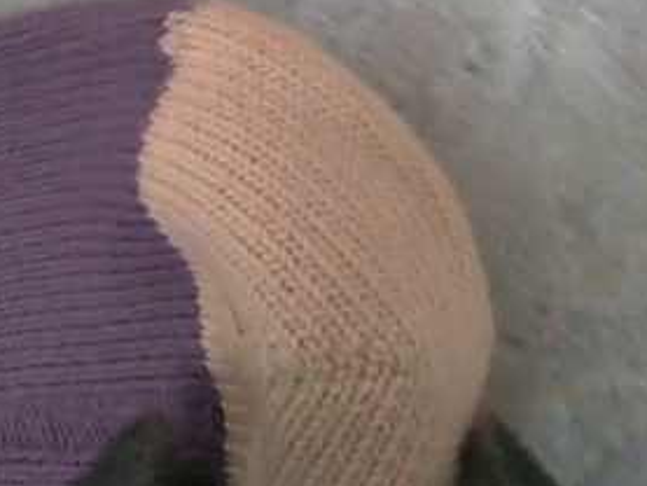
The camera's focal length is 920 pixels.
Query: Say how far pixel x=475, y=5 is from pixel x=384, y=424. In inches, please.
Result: Approximately 1.8 inches.
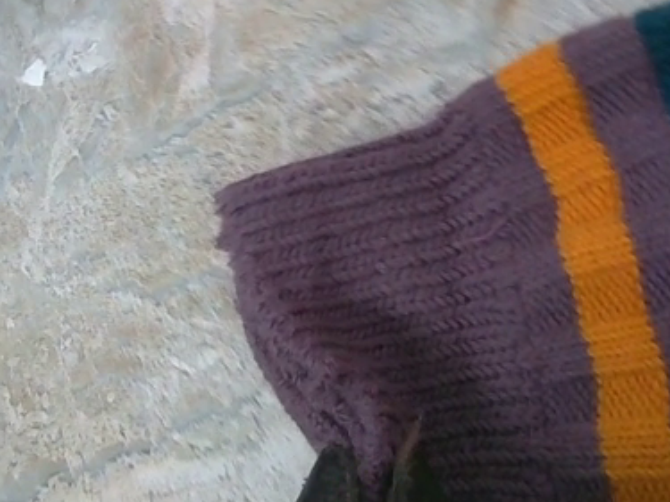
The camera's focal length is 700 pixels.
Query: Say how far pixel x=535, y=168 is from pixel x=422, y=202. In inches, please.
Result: Approximately 0.7 inches.
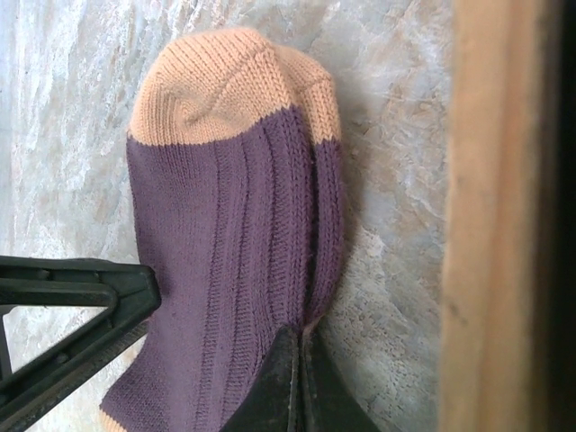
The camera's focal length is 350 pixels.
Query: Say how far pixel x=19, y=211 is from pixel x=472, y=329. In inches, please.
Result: Approximately 15.0 inches.
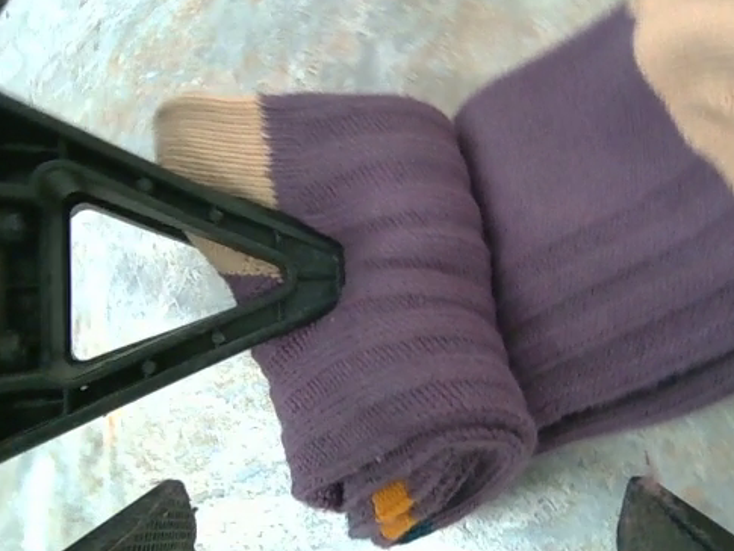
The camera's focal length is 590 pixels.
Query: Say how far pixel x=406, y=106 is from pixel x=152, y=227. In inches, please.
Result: Approximately 2.5 inches.
